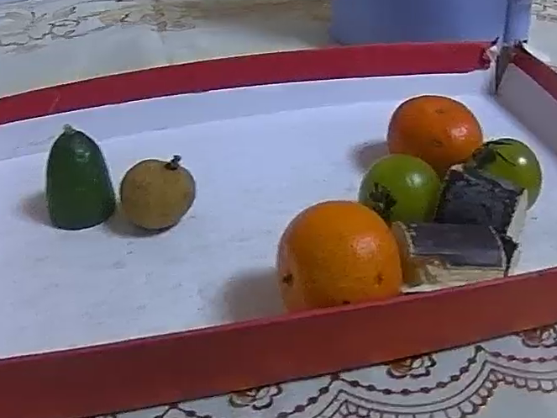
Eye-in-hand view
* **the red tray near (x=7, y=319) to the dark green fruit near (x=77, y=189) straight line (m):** 0.062
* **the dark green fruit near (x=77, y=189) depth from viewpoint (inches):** 9.7
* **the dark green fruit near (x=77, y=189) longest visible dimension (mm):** 43
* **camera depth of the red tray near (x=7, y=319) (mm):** 219
